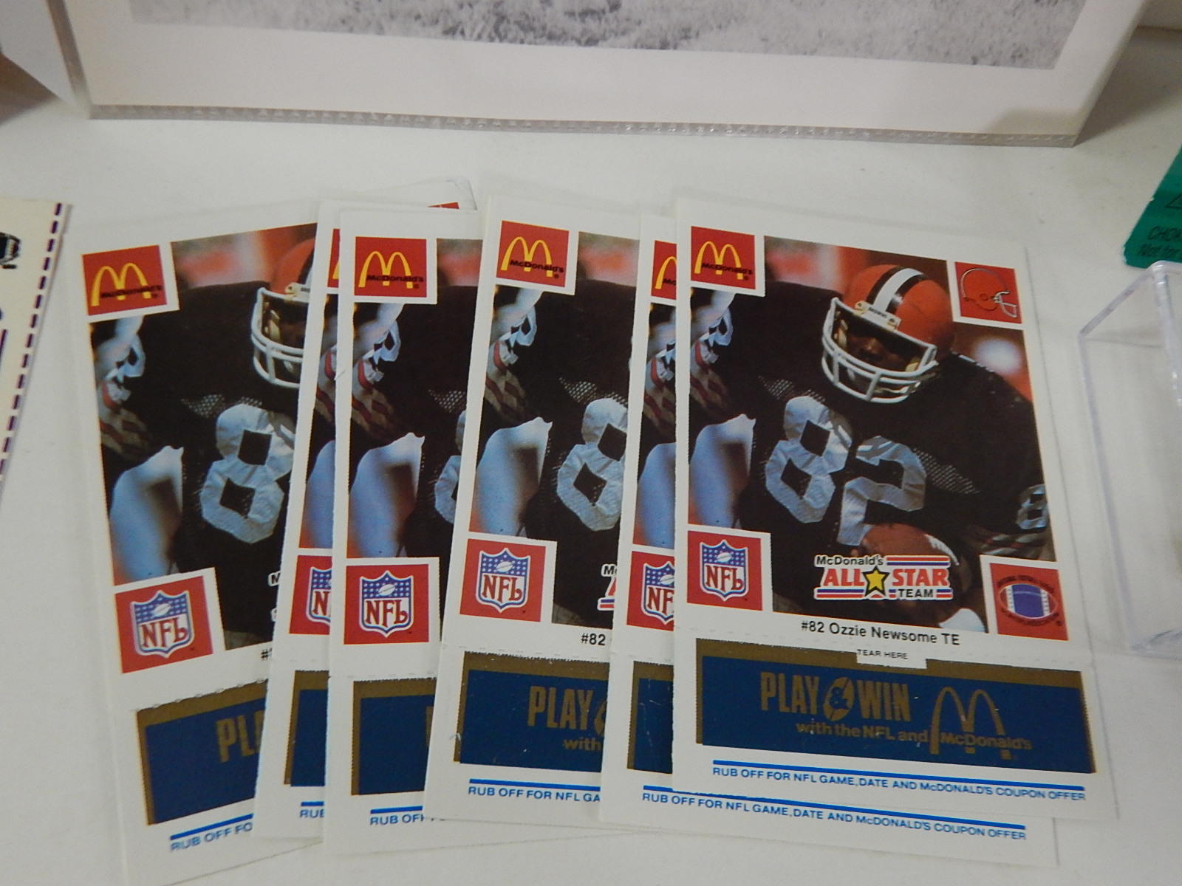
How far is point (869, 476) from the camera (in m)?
0.182
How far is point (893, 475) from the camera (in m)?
0.182
